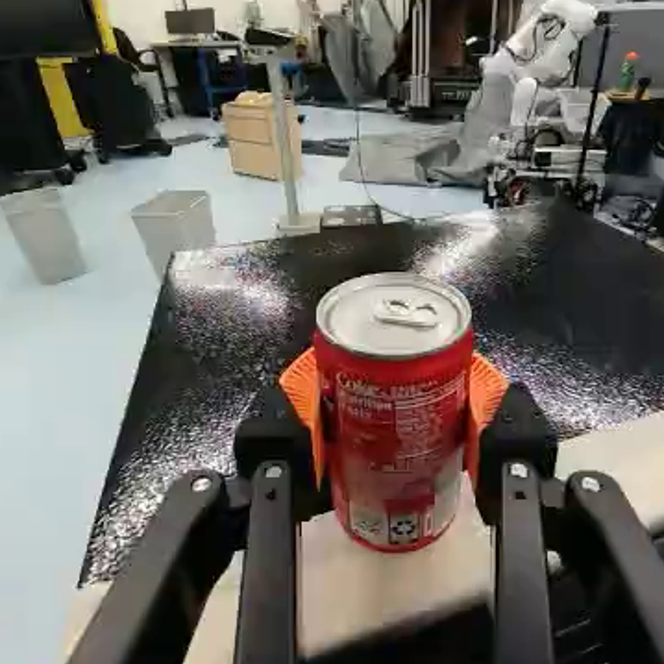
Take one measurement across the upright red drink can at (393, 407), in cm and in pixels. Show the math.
Real size: about 11.5 cm
Opposite edges: (393, 274), (393, 552)
Apparent size = 552 - 274 = 278 px
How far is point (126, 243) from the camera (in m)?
2.513
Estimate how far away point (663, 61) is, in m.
3.098
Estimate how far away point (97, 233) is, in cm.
264.5
